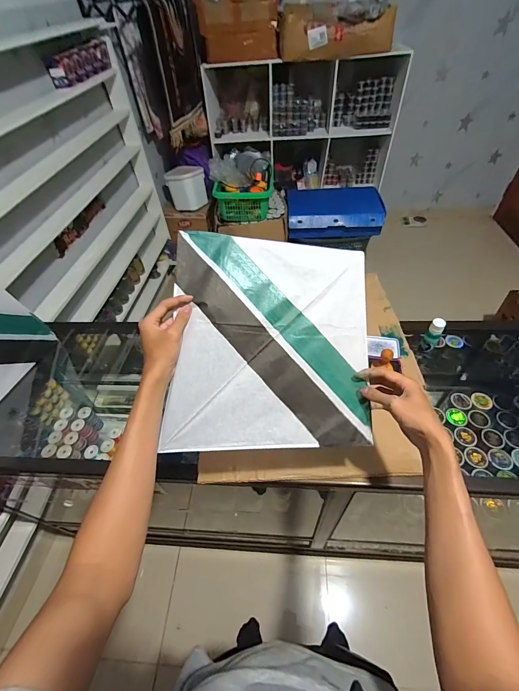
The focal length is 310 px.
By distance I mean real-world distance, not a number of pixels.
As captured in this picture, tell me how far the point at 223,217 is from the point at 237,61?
1.026 metres

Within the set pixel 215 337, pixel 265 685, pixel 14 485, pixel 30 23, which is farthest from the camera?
pixel 30 23

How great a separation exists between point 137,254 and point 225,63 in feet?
4.807

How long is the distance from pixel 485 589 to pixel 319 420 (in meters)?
0.270

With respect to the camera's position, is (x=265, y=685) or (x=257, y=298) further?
(x=257, y=298)

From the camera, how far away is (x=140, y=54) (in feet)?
5.647

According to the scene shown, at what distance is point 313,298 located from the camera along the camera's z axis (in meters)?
0.527

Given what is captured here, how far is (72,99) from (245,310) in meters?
1.504

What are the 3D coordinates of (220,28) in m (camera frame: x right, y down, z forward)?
(-0.242, -1.952, 1.909)

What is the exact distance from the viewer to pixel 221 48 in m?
2.008

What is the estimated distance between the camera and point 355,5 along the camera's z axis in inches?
72.95

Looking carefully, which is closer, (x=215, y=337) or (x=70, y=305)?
(x=215, y=337)

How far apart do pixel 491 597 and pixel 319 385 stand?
312mm

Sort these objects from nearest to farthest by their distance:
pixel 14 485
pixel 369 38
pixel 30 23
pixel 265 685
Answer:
pixel 265 685, pixel 14 485, pixel 30 23, pixel 369 38

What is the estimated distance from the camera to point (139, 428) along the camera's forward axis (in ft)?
1.403

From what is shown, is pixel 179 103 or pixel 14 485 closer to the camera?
pixel 14 485

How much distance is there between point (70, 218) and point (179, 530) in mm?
1344

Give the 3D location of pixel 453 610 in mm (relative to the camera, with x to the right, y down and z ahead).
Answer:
(208, 285, 334)

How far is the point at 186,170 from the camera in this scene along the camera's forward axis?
2.131 m

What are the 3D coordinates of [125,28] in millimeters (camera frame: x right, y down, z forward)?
(-701, -1654, 1622)

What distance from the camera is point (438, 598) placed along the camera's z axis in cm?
34.7

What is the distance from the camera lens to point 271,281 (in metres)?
0.525

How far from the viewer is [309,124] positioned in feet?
7.369
